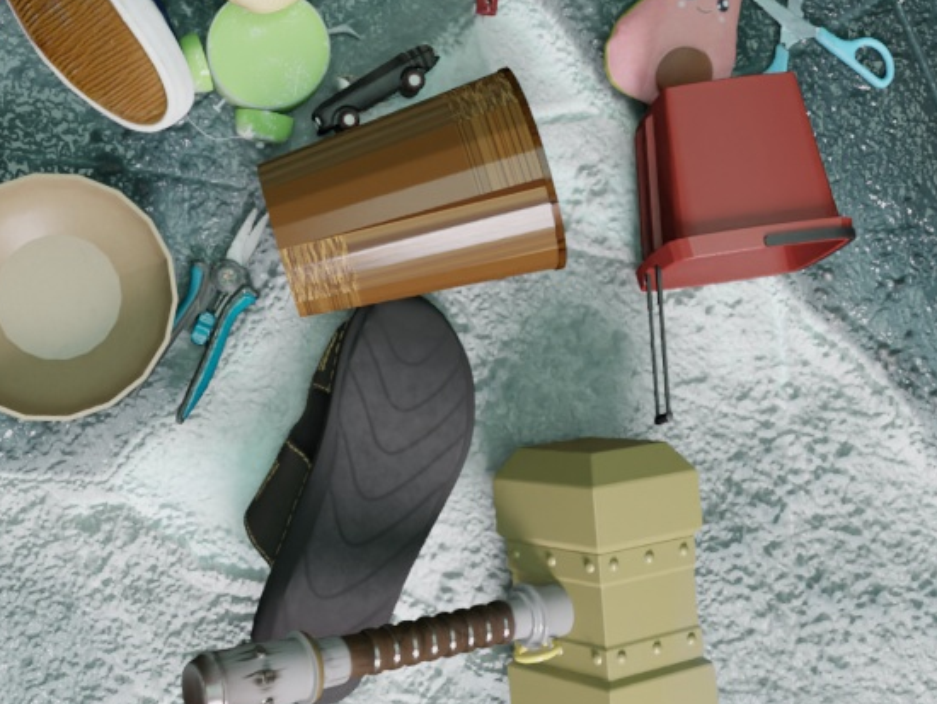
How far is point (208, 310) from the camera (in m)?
0.997
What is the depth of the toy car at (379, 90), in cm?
101.9
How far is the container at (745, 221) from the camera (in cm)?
99.3
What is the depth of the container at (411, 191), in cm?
98.0
